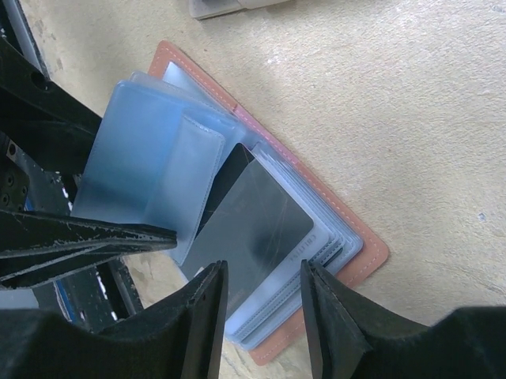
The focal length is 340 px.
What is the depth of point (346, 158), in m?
0.151
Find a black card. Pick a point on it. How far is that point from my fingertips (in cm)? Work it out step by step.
Where the fingertips would meet: pixel (263, 277), depth ~ 14.6 cm
Black card: pixel (257, 224), depth ~ 16.4 cm
Ahead = object depth - fingertip depth = 16.4 - 14.6 = 1.8 cm
Right of the fingertips ~ -0.3 cm
Down from the fingertips ~ -2.1 cm
Distance = sqrt(ahead**2 + right**2 + down**2) = sqrt(1.8**2 + (-0.3)**2 + (-2.1)**2) = 2.8 cm
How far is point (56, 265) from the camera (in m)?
0.164
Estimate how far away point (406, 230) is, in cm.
14.3
